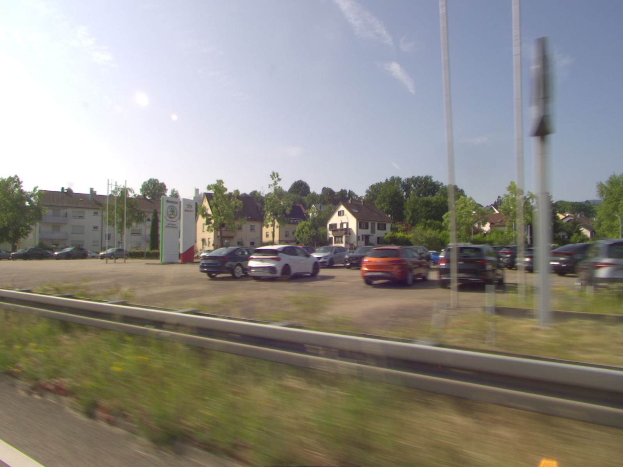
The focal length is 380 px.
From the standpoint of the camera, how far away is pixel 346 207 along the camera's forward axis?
78.7 metres

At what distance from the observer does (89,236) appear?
7130cm

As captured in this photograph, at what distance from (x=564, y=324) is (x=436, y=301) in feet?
11.0

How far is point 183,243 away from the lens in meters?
36.9

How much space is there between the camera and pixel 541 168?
6987 millimetres

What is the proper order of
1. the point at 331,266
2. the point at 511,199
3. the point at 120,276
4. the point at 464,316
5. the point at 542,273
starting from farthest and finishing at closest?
the point at 511,199
the point at 331,266
the point at 120,276
the point at 464,316
the point at 542,273

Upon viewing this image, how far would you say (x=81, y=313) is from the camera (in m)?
4.81

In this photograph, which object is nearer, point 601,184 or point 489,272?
point 489,272

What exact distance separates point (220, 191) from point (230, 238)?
55.5ft

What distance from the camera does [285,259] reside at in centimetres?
1674

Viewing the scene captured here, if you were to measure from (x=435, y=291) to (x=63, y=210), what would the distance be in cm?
7523

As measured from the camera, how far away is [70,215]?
229ft

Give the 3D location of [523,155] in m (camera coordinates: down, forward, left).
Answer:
(-1.77, 9.07, -4.97)

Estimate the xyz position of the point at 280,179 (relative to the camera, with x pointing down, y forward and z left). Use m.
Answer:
(-8.01, 58.80, 4.71)

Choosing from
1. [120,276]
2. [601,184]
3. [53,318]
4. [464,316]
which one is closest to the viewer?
[53,318]

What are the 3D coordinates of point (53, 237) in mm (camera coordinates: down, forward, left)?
(820, 68139, 46352)

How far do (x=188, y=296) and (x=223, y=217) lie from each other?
43.1 metres

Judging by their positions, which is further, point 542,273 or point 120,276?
point 120,276

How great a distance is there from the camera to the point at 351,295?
1209 cm

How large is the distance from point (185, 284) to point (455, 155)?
39.0 feet

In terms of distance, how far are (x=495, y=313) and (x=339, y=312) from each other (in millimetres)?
3508

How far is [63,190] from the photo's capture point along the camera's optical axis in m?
73.4

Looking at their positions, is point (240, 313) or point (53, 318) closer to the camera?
point (53, 318)
